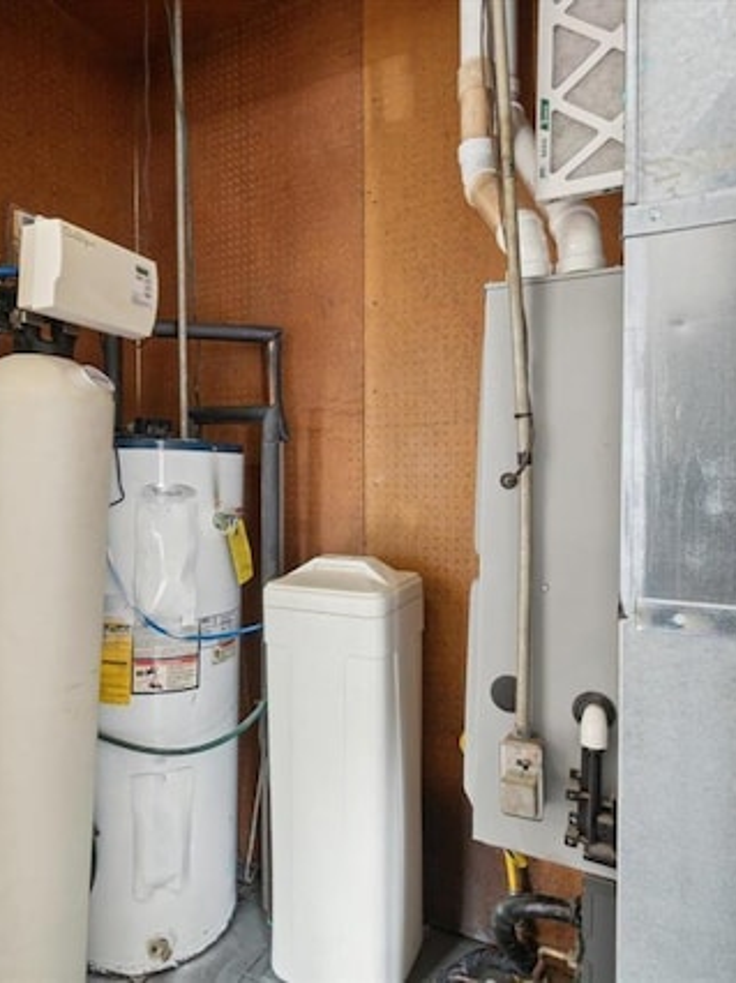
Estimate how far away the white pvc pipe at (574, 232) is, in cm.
140.4
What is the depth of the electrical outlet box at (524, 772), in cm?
131.3
